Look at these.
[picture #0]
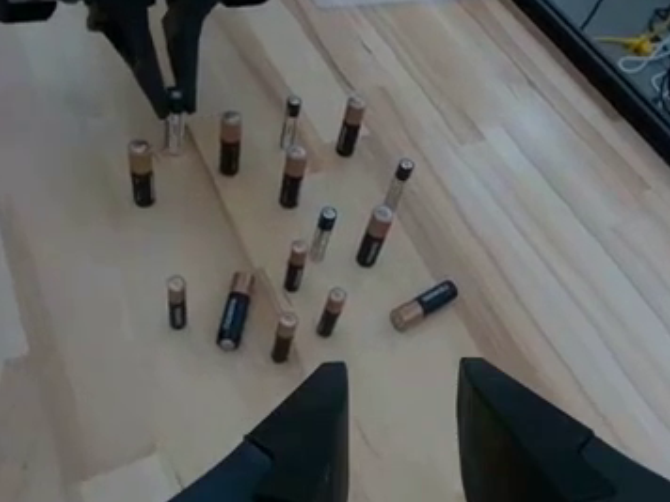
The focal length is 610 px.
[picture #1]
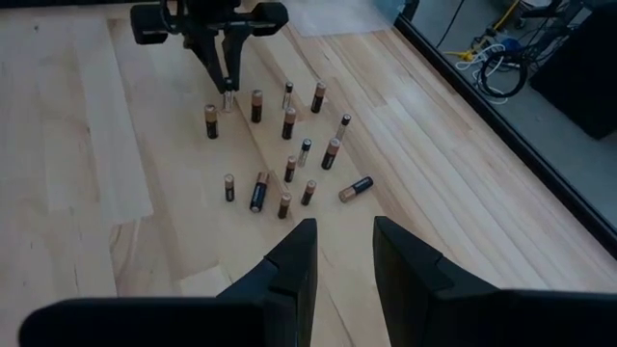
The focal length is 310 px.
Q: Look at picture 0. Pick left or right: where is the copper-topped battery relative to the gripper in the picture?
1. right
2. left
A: 2
